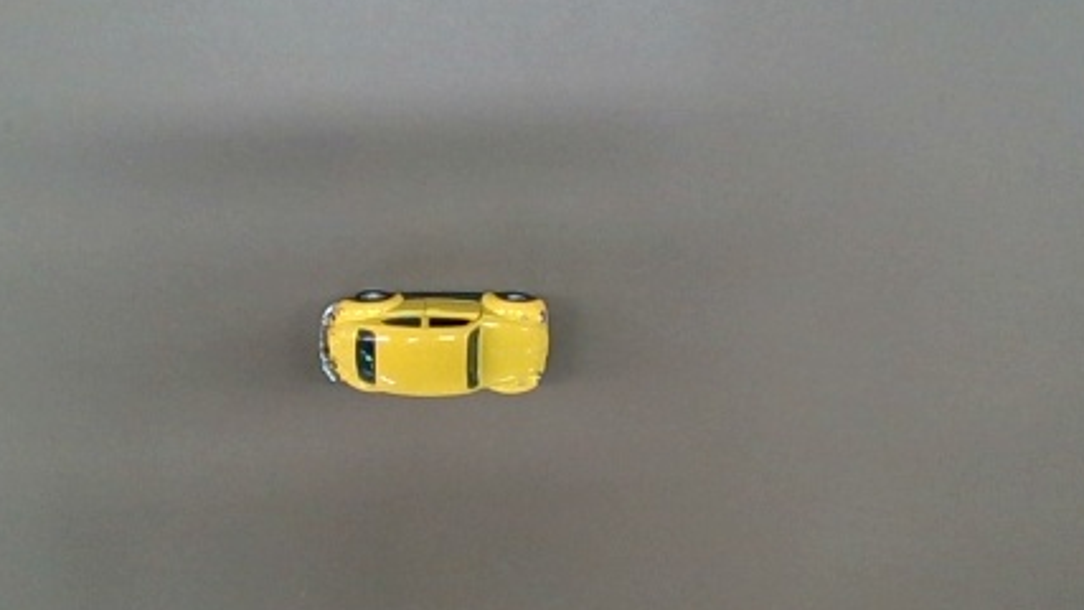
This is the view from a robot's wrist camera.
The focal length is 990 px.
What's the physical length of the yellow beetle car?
It's about 10.6 centimetres long.
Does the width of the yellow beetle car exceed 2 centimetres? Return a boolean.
true
